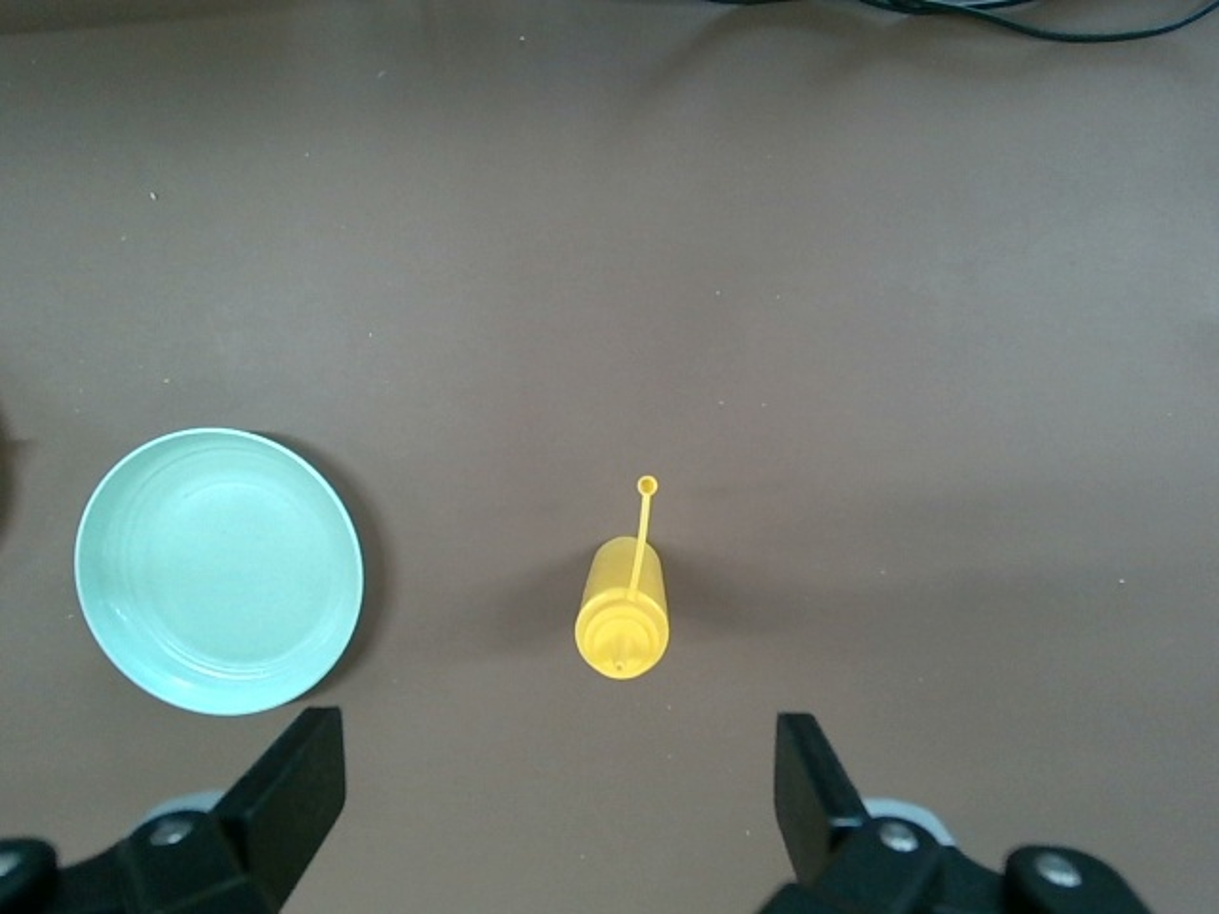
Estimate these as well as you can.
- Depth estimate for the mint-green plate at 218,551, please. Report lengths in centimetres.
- About 51.5 cm
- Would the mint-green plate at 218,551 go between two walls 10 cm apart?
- No
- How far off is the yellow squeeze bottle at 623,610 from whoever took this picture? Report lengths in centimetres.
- About 36.6 cm
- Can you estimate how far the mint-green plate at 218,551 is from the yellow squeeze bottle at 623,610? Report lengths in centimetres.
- About 32.0 cm
